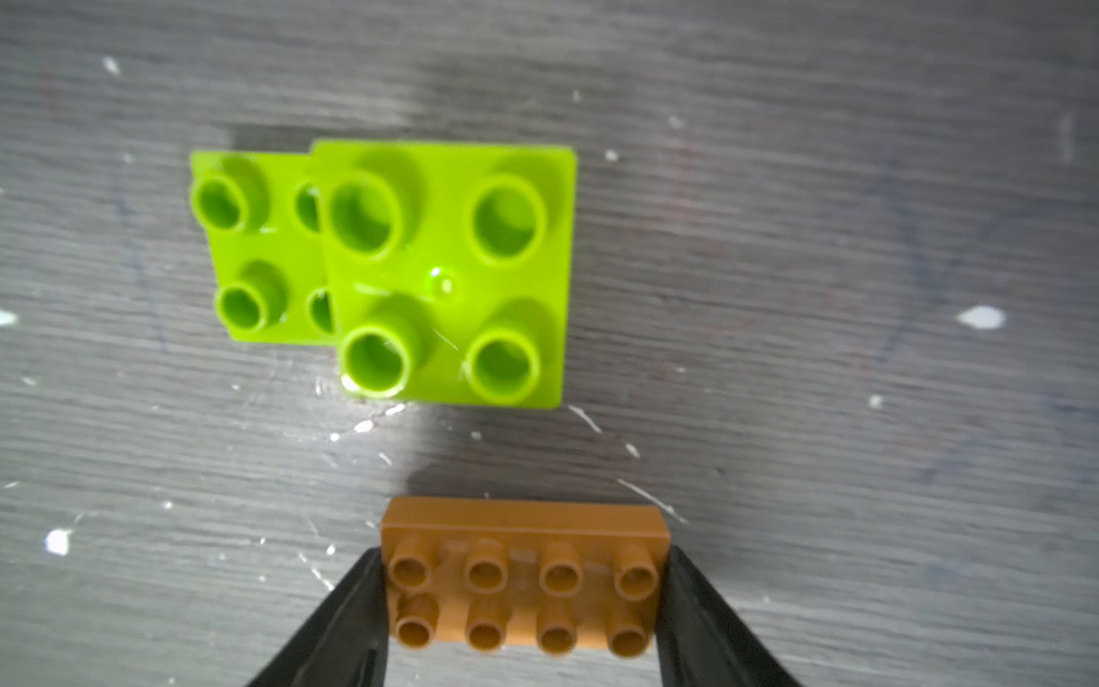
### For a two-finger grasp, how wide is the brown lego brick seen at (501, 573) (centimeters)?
3.0 cm

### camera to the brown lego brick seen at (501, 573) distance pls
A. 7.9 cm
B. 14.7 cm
A. 7.9 cm

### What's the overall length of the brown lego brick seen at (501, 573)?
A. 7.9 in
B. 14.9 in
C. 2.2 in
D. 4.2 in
C. 2.2 in

